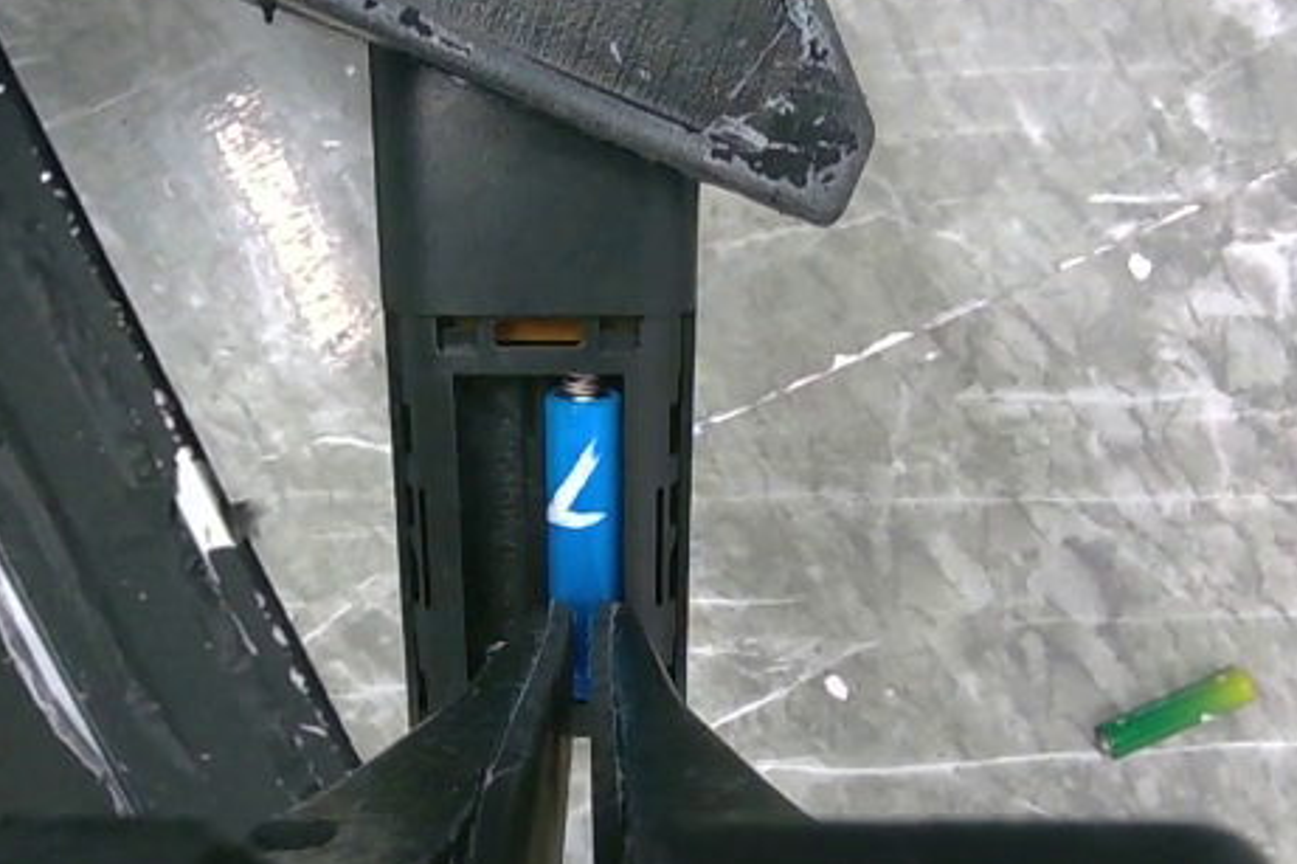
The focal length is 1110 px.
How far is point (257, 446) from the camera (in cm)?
30.5
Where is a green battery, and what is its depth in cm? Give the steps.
Position in the image: (1222, 693)
Opposite edges: (1098, 747), (1250, 680)
Size in pixels = √((1250 - 1098)² + (747 - 680)²) = 166 px
Real size ≈ 4.6 cm
Depth = focal length · real size / size in pixels = 1110 · 4.6 / 166 = 30.8 cm
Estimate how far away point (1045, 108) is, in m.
0.293
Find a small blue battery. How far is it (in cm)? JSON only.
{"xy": [583, 415], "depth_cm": 14.9}
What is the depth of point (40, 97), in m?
0.291
